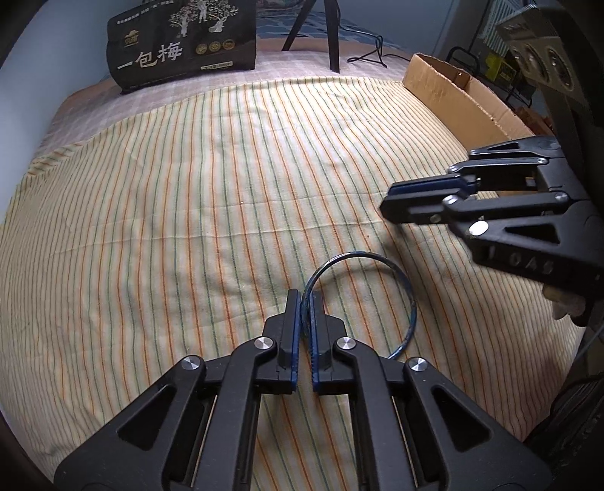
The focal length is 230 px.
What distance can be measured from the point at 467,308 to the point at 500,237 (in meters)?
0.092

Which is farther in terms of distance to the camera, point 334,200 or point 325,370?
point 334,200

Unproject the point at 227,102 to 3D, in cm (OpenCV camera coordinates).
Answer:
(-8.0, -14.6, 21.1)

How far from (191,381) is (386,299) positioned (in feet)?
0.373

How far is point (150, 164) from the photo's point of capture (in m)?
0.162

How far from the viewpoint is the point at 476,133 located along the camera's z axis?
0.196 metres

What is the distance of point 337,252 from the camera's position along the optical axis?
14.2cm

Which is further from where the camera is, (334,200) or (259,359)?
(334,200)

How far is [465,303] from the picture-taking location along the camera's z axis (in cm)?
13.3

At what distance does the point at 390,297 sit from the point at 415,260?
0.034 m

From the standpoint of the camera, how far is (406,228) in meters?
0.156

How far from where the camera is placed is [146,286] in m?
0.117

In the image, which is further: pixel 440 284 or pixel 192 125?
pixel 192 125

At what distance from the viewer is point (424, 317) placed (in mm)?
127

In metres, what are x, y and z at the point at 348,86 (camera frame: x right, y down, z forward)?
(0.060, -0.197, 0.252)

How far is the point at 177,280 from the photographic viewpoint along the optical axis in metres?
0.122

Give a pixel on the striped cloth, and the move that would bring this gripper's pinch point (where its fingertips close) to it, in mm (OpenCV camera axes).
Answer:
[188, 196], offset (-81, -64, 20)

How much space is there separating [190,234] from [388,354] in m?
0.141
